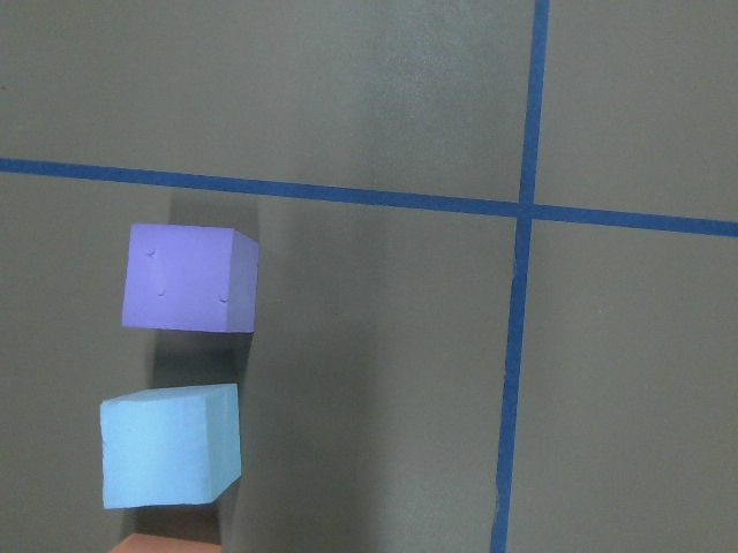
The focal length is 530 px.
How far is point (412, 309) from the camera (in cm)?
36.1
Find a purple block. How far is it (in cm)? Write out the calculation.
Pixel: (187, 277)
Edges: (126, 274), (256, 283)
Size in pixels = sqrt((256 - 126)^2 + (283 - 274)^2) = 130 px
Real size ≈ 8.0 cm
Depth = focal length * real size / size in pixels = 530 * 8.0 / 130 = 32.6 cm
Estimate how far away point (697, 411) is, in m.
0.346
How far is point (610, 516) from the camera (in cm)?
34.2
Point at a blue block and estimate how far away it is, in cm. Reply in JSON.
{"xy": [167, 446], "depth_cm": 28.6}
